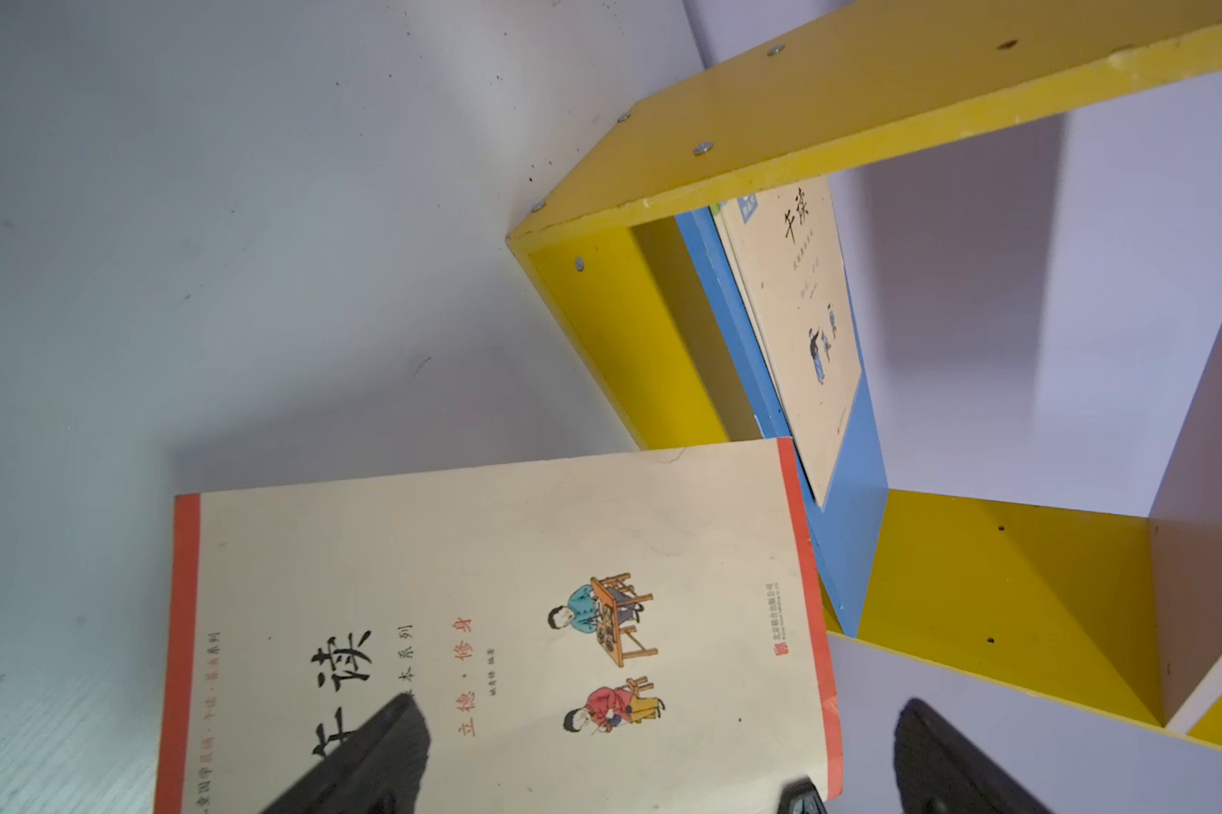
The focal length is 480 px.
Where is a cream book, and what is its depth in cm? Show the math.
Position in the image: (586, 607)
Edge pixels: (165, 702), (825, 639)
Apparent size = √((825 − 165)² + (702 − 639)²) = 663 px
True size ≈ 25.4 cm
Distance = focal length × true size ÷ apparent size = 480 × 25.4 ÷ 663 = 18.4 cm
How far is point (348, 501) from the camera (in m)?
0.18
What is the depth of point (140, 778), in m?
0.20
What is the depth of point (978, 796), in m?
0.07
